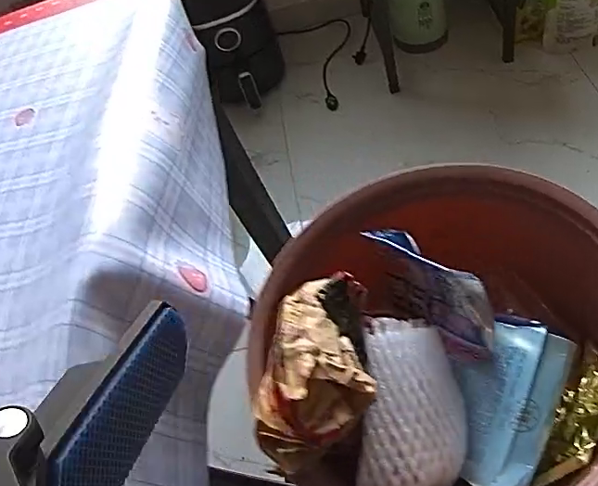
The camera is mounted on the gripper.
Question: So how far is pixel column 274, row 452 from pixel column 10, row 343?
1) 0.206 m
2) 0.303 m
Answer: 1

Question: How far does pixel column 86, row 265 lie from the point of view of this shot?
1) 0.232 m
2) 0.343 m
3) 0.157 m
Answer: 2

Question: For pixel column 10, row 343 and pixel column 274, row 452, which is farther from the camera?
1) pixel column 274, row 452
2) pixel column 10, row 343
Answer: 2

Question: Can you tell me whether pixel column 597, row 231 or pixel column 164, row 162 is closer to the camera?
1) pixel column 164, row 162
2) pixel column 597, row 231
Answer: 2

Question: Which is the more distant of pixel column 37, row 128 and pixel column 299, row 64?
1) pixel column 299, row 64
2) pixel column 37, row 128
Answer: 1

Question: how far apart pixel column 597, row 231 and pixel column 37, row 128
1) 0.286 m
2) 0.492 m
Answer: 2

